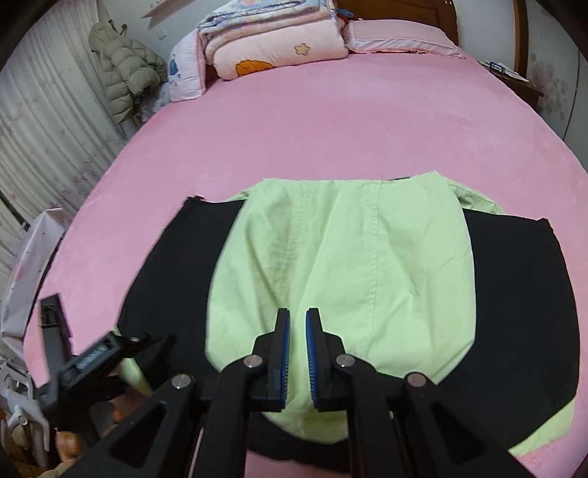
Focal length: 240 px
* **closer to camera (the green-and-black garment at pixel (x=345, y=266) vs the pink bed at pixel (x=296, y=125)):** the green-and-black garment
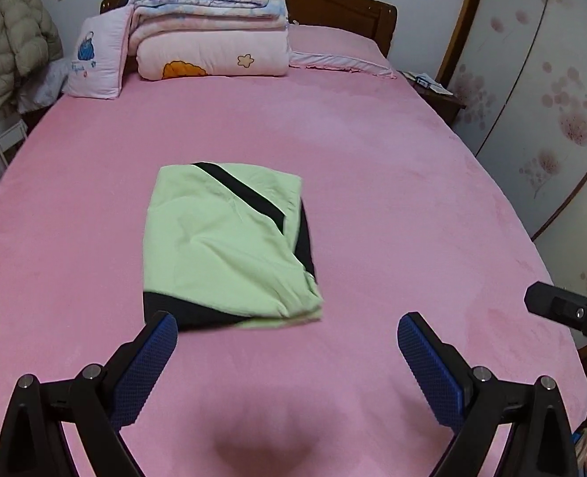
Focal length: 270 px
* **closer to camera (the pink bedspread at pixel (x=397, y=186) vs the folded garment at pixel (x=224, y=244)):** the folded garment
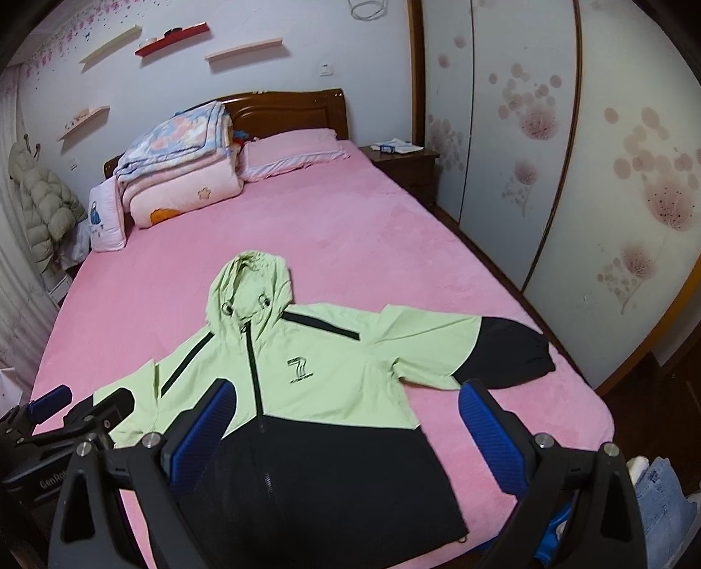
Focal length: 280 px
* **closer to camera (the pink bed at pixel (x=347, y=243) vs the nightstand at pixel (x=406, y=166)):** the pink bed
